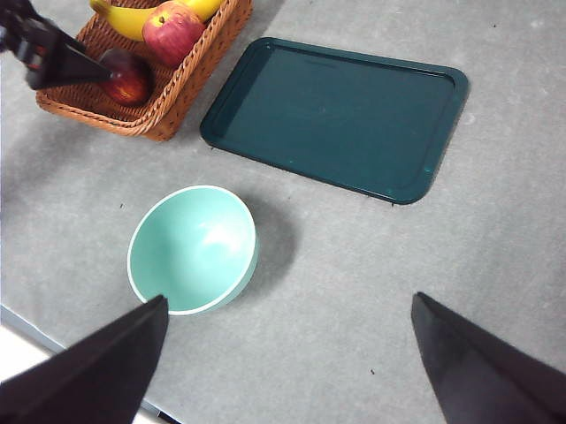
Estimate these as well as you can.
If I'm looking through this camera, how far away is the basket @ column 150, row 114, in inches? about 16.4 inches
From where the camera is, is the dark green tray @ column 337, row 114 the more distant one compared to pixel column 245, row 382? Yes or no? yes
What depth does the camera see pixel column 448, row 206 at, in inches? about 14.4 inches
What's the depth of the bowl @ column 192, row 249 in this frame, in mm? about 402 millimetres
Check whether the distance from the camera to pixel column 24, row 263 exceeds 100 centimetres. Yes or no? no
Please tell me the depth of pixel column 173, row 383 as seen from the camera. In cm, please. about 35.7 centimetres
